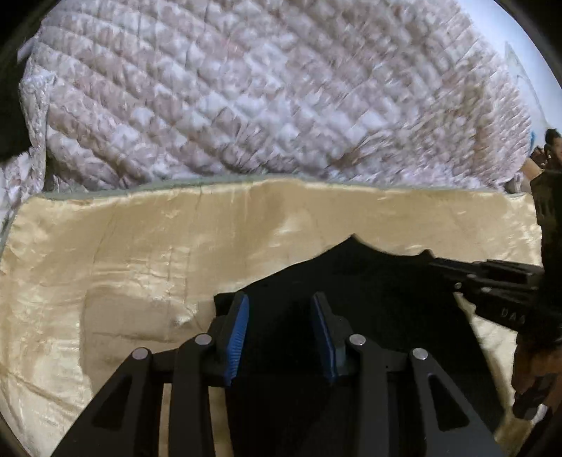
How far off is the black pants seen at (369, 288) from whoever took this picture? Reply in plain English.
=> Relative to the camera, the black pants seen at (369, 288) sit at a depth of 158 millimetres.
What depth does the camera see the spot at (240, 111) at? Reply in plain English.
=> The photo places the spot at (240, 111) at a depth of 222 millimetres.
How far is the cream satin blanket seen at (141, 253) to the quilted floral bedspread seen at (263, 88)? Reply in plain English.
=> In the real scene, the cream satin blanket seen at (141, 253) and the quilted floral bedspread seen at (263, 88) are separated by 230 millimetres, point to point.
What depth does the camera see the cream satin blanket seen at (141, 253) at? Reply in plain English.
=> The range from the camera to the cream satin blanket seen at (141, 253) is 170 millimetres.
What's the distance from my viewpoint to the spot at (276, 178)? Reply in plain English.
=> The depth at the spot at (276, 178) is 251 millimetres.
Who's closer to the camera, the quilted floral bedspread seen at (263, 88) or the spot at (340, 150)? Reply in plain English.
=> Comparing how far the quilted floral bedspread seen at (263, 88) and the spot at (340, 150) are from the camera, the nearer is the quilted floral bedspread seen at (263, 88).
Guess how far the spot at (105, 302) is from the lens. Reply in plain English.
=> The depth of the spot at (105, 302) is 130 millimetres.
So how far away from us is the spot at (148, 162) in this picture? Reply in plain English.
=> The range from the camera to the spot at (148, 162) is 225 millimetres.
